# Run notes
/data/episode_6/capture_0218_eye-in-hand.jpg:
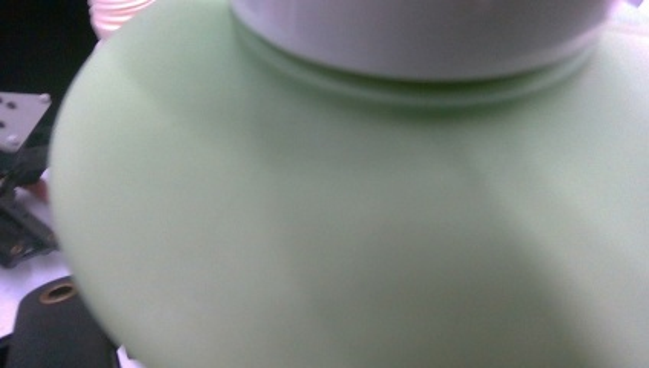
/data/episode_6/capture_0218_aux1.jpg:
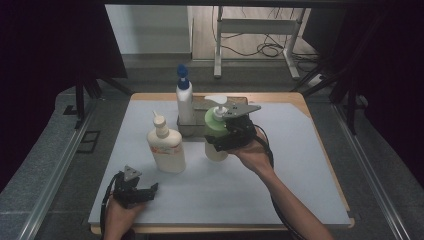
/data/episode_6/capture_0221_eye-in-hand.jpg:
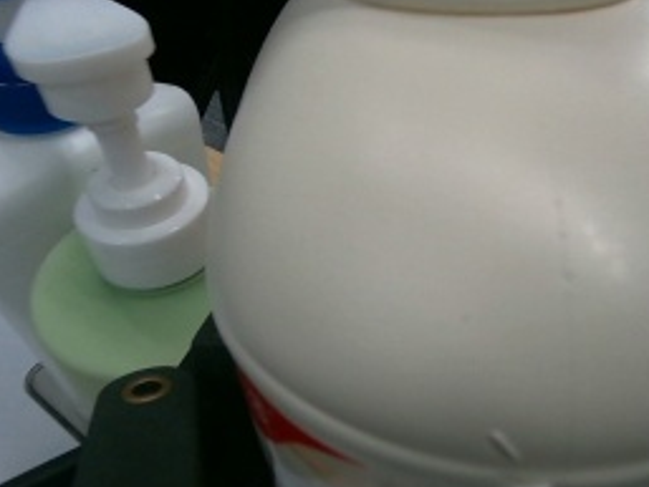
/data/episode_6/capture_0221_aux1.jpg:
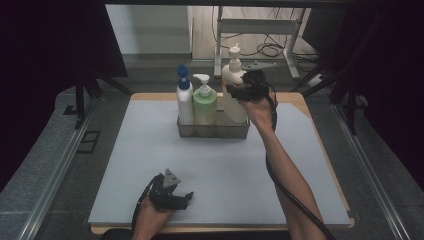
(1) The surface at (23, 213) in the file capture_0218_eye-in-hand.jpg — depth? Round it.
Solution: around 10 inches
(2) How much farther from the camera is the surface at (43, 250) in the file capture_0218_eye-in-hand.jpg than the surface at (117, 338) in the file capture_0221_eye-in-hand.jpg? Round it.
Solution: 4 inches
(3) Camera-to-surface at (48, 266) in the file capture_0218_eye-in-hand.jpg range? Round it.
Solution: around 11 inches
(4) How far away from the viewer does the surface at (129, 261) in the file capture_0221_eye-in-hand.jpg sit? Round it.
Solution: around 6 inches
